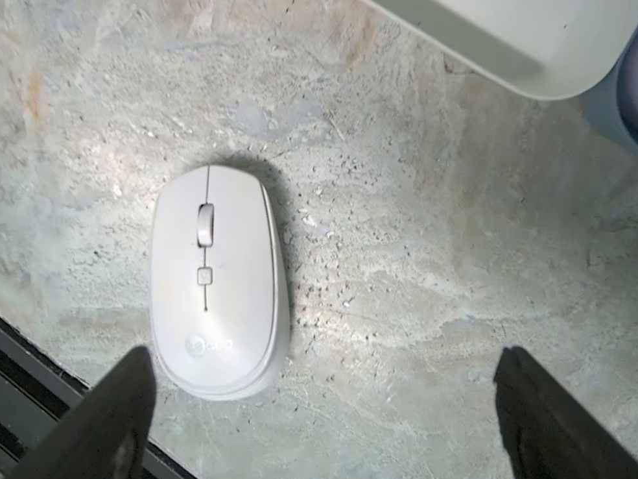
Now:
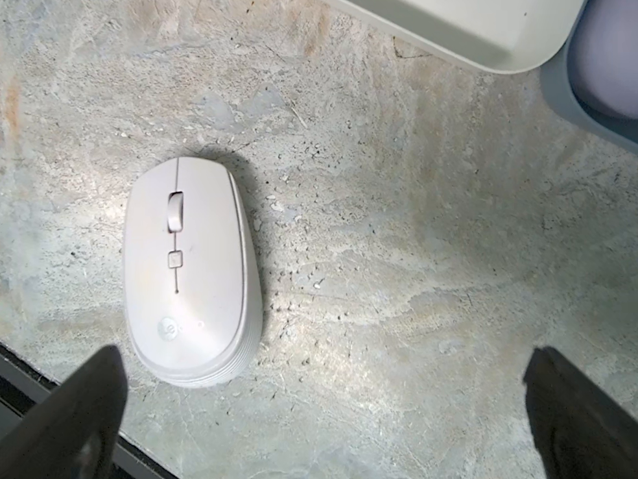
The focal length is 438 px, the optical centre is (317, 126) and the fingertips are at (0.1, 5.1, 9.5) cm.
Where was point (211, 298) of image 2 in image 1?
[240, 317]
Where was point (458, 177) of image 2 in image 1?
[502, 204]
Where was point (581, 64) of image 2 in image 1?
[631, 83]
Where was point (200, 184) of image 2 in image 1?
[231, 196]
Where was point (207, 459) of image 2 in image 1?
[226, 464]
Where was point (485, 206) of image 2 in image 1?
[528, 236]
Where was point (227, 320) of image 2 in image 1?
[256, 340]
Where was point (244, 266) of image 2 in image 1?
[275, 284]
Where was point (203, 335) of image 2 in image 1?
[232, 354]
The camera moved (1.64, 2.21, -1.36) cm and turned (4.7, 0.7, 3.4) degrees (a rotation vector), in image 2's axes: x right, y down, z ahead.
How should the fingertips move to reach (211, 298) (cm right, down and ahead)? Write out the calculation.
Same point in image 1: (240, 317)
Lens distortion: small
With the camera's turn undone = (240, 317) rotated by (-4.7, -0.7, -3.4) degrees = (244, 367)
Disparity in y = 367 − 298 = 69 px
Pixels from centre = 367 − 126 = 241 px
Depth = (focal length × move down − pixels from centre × move ahead) ÷ disparity = (438 × 2.21 − 241 × (-1.36)) ÷ 69 = (967.98 − (-327.76)) ÷ 69 = 1295.74 ÷ 69 = 18.8 cm
Right of the camera ≈ -4.6 cm
Down from the camera ≈ 6.9 cm
From the fingertips = (right, down, depth) − fingertips = (-4.6, 6.9, 18.8) − (0.1, 5.1, 9.5) = (-4.7, 1.8, 9.3) cm
Between the fingers? no
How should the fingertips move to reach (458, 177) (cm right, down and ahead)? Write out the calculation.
Same point in image 1: (502, 204)
Lens distortion: small
With the camera's turn undone = (502, 204) rotated by (-4.7, -0.7, -3.4) degrees = (504, 230)
Disparity in y = 230 − 177 = 53 px
Pixels from centre = 230 − 126 = 104 px
Depth = (focal length × move down − pixels from centre × move ahead) ÷ disparity = (438 × 2.21 − 104 × (-1.36)) ÷ 53 = (967.98 − (-141.44)) ÷ 53 = 1109.42 ÷ 53 = 20.9 cm
Right of the camera = (x − centre x) × depth ÷ focal length = (458 − 317) × 20.9 ÷ 438 = 6.7 cm
Down from the camera = (y − centre y) × depth ÷ focal length = (177 − 126) × 20.9 ÷ 438 = 2.4 cm
From the fingertips = (right, down, depth) − fingertips = (6.7, 2.4, 20.9) − (0.1, 5.1, 9.5) = (6.6, -2.7, 11.4) cm
Between the fingers? no
